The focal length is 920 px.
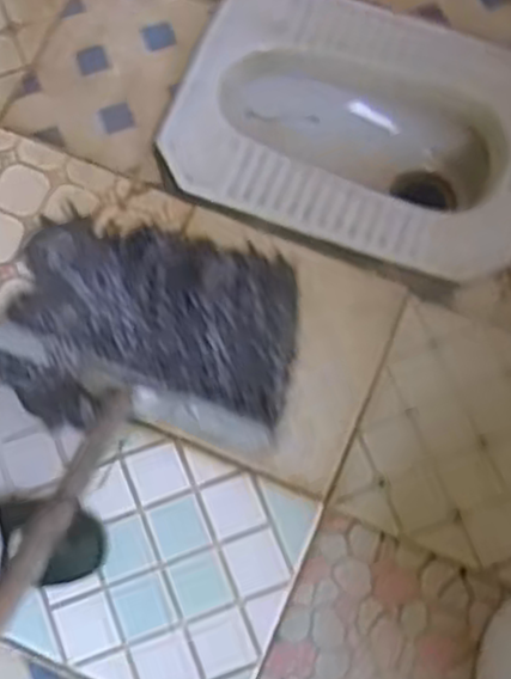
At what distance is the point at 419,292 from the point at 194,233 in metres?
0.300

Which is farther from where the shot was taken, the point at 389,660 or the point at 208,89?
the point at 208,89

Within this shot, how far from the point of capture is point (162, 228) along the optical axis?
121.3 cm

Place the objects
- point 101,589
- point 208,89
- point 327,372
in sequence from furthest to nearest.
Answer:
point 208,89, point 327,372, point 101,589

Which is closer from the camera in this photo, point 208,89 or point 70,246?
point 70,246

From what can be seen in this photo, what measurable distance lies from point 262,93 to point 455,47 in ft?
0.919

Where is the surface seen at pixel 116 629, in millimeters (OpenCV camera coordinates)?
(-160, 336, 1049)

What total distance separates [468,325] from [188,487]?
1.347 ft

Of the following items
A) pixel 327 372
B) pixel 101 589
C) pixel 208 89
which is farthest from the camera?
pixel 208 89

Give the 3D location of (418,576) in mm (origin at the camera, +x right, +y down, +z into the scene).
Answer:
(189, 278, 1098)

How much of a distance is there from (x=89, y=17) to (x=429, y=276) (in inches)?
23.92

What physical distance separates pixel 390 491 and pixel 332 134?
1.851ft

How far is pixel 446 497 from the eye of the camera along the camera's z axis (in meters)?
1.129

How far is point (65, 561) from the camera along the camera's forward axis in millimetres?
1044

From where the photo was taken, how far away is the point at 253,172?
1254mm

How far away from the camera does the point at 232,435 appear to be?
112.5cm

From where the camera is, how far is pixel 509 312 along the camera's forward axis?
47.84 inches

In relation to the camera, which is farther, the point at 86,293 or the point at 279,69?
the point at 279,69

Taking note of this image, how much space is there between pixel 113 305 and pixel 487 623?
57.3 centimetres

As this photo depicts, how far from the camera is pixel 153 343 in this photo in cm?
112.2

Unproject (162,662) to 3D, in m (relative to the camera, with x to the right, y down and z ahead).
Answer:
(-0.107, 0.371, 1.044)

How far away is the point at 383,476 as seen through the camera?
113.3 cm

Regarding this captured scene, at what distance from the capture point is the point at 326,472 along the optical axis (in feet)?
3.706
